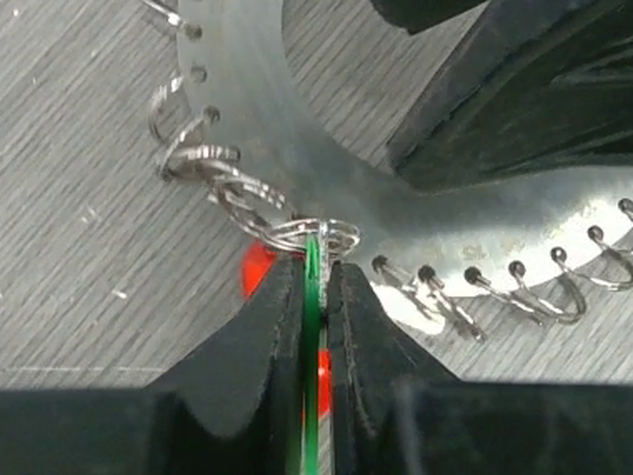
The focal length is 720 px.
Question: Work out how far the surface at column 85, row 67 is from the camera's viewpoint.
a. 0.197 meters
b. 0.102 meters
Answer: a

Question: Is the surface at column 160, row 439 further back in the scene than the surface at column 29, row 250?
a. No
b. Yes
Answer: a

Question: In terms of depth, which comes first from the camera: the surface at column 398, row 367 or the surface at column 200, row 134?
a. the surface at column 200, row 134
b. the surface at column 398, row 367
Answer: b

